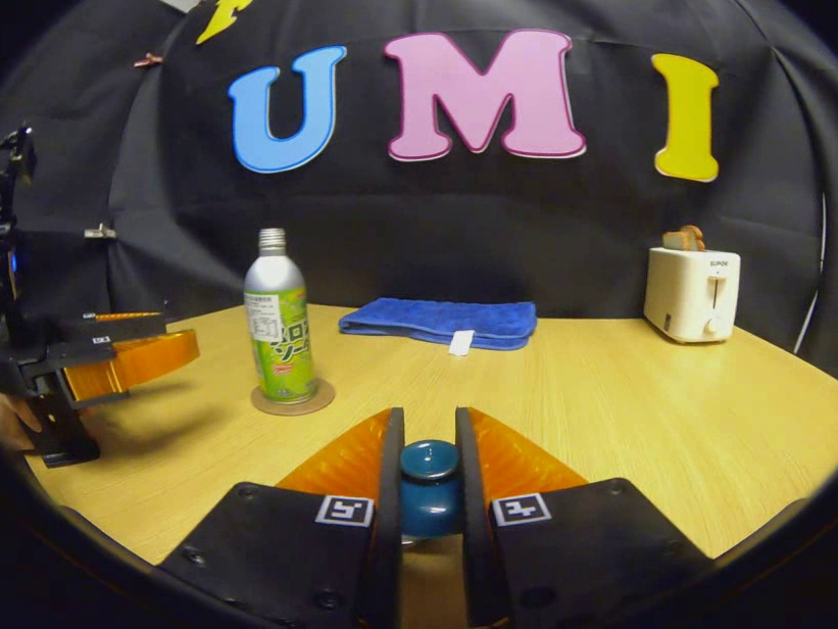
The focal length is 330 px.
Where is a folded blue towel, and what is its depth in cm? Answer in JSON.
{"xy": [441, 321], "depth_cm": 60.7}
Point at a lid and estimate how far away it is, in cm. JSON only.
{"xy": [429, 471], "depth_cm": 9.0}
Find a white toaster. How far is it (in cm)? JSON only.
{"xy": [692, 292], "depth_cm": 38.9}
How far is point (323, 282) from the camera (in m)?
0.751
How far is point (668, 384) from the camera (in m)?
0.303
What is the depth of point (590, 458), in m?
0.204
